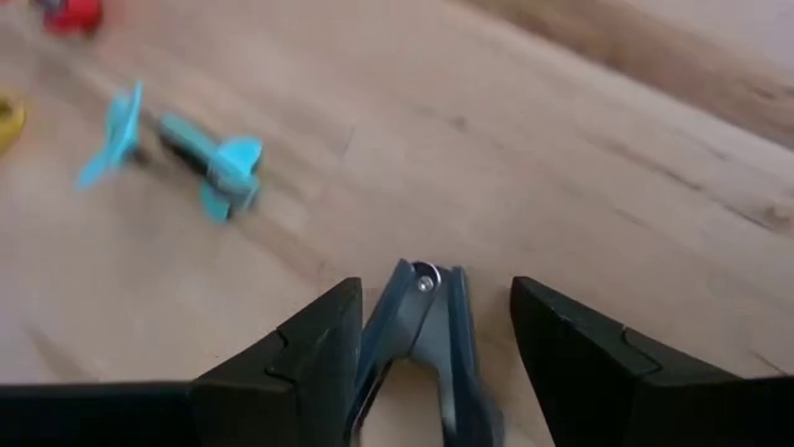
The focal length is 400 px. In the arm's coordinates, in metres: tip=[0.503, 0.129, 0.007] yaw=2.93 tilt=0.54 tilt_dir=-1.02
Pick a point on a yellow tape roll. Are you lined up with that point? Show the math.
Yellow tape roll: pixel (13, 111)
Where the gripper would land: (449, 289)
Gap right in the image ≈ -0.196 m
Gap up in the image ≈ 0.070 m
Image right, in the arm's axes = (cos(yaw), sin(yaw)) = (cos(2.93), sin(2.93)) = (-0.978, 0.210)
Image up, in the arm's axes = (-sin(yaw), cos(yaw)) = (-0.210, -0.978)
Move = gap right * image right + gap up * image up = -0.196 * (-0.978, 0.210) + 0.070 * (-0.210, -0.978) = (0.177, -0.110) m
Target = tip + move = (0.503, 0.129) + (0.177, -0.110) = (0.680, 0.019) m
Distance to move = sqrt(0.177^2 + (-0.110)^2) = 0.208 m
Lined up (within 0.02 m)? 0.208 >= 0.02, so no
